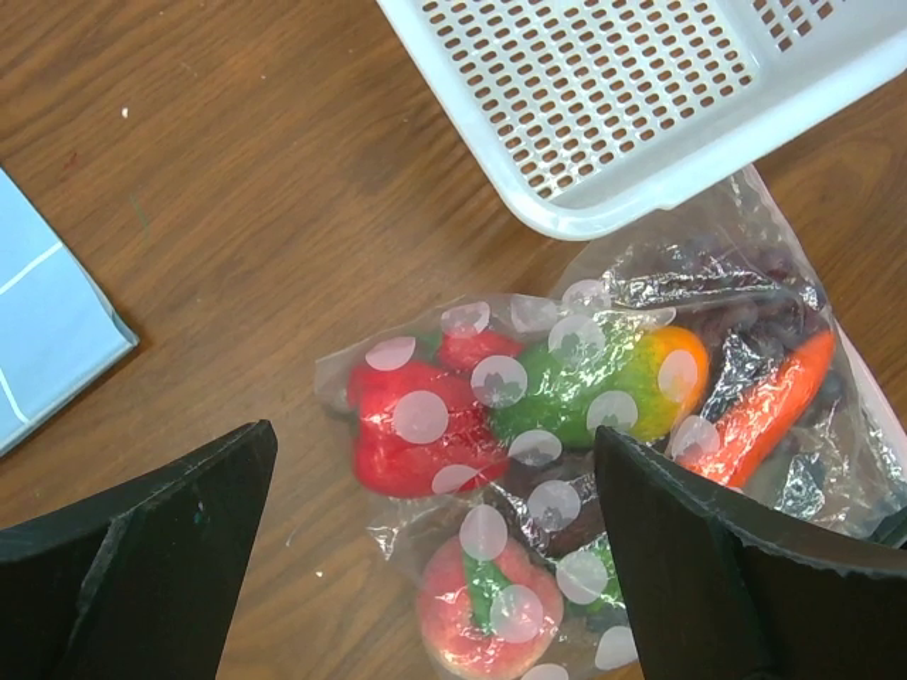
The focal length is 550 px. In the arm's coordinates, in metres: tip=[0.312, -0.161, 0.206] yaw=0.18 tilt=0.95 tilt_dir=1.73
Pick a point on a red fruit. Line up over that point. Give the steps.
Red fruit: pixel (461, 353)
Where the gripper would land: (436, 422)
Offset right in the image ≈ 0.012 m
Offset up in the image ≈ 0.032 m
Image right, in the arm's axes = (cos(yaw), sin(yaw)) = (cos(0.18), sin(0.18)) = (0.984, 0.179)
Image up, in the arm's axes = (-sin(yaw), cos(yaw)) = (-0.179, 0.984)
Move = offset right · image right + offset up · image up = 0.012 · (0.984, 0.179) + 0.032 · (-0.179, 0.984) = (0.006, 0.034) m
Target = tip + move = (0.312, -0.161) + (0.006, 0.034) = (0.318, -0.127) m
Length of the move = √(0.006² + 0.034²) = 0.035 m
Lined up already (within 0.02 m)? 0.035 ≥ 0.02, so no
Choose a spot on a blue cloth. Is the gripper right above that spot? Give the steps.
Blue cloth: pixel (64, 333)
Where the gripper would land: (436, 422)
Offset right in the image ≈ -0.218 m
Offset up in the image ≈ 0.049 m
Image right, in the arm's axes = (cos(yaw), sin(yaw)) = (cos(0.18), sin(0.18)) = (0.984, 0.179)
Image up, in the arm's axes = (-sin(yaw), cos(yaw)) = (-0.179, 0.984)
Move = offset right · image right + offset up · image up = -0.218 · (0.984, 0.179) + 0.049 · (-0.179, 0.984) = (-0.223, 0.009) m
Target = tip + move = (0.312, -0.161) + (-0.223, 0.009) = (0.089, -0.152) m
Length of the move = √((-0.223)² + 0.009²) = 0.223 m
Lined up (within 0.02 m)? 0.223 ≥ 0.02, so no
